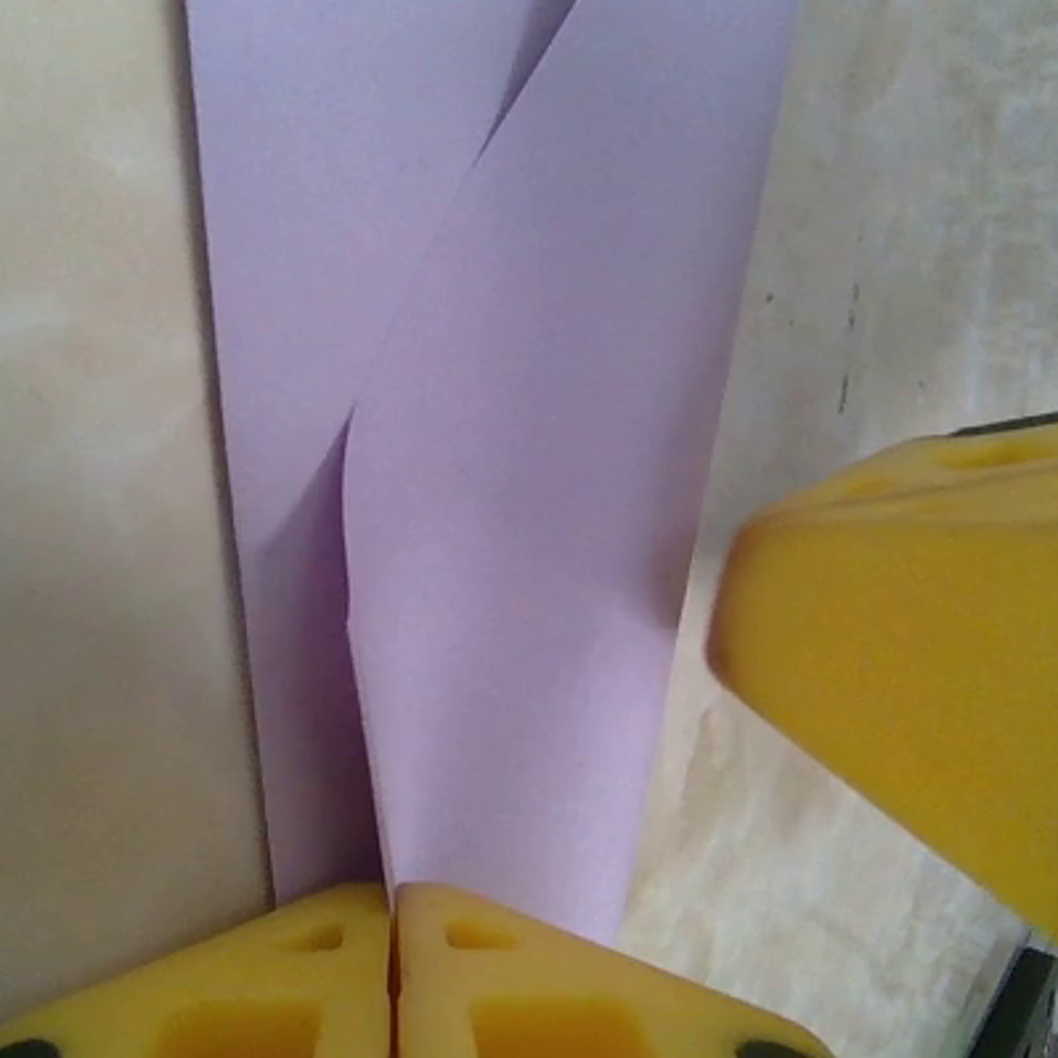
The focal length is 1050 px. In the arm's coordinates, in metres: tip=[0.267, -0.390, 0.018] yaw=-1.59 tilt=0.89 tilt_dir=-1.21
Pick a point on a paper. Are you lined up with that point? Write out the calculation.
Paper: pixel (523, 465)
Spot straight below the gripper: (354, 914)
Error right in the image: about 0.016 m
Error up in the image: about 0.041 m
Image right, in the arm's axes = (cos(yaw), sin(yaw)) = (cos(-1.59), sin(-1.59)) = (-0.019, -1.000)
Image up, in the arm's axes = (-sin(yaw), cos(yaw)) = (1.000, -0.019)
Move = error right * image right + error up * image up = 0.016 * (-0.019, -1.000) + 0.041 * (1.000, -0.019) = (0.041, -0.017) m
New position = tip + move = (0.267, -0.390) + (0.041, -0.017) = (0.308, -0.407) m
Length of the move = sqrt(0.041^2 + (-0.017)^2) = 0.044 m
Lined up (within 0.02 m)? 0.044 >= 0.02, so no
